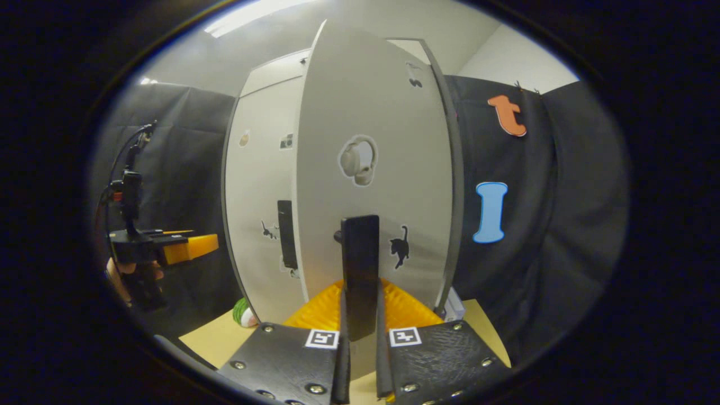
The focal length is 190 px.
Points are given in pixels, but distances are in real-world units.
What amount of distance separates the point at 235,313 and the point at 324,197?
0.43m

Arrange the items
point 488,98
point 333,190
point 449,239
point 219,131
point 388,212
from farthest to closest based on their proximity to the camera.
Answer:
point 219,131
point 488,98
point 449,239
point 388,212
point 333,190

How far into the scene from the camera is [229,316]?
339mm

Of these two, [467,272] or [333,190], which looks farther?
[467,272]

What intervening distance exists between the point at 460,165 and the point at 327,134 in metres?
0.15

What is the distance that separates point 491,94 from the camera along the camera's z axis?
41.9 cm

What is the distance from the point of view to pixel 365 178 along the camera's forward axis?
0.14m

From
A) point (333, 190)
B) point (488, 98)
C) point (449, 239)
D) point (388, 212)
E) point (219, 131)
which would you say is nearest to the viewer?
point (333, 190)

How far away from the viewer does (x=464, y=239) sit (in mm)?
497

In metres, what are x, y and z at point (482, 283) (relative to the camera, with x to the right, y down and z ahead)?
(0.431, 0.306, 0.480)

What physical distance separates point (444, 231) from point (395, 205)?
0.250 feet

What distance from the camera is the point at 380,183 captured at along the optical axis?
15.0 cm

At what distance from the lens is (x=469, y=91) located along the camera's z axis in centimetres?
45.0

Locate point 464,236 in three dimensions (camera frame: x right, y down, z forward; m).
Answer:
(0.325, 0.106, 0.496)

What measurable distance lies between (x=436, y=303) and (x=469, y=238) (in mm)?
385

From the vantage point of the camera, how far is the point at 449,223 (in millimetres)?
189

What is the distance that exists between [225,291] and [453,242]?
858mm

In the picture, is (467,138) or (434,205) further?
(467,138)

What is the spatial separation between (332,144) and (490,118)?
2.071 feet

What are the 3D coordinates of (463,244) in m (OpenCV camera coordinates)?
(0.325, 0.135, 0.498)

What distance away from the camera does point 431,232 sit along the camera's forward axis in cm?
18.0

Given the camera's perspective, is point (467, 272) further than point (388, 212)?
Yes

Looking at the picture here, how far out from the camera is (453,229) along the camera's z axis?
189 millimetres
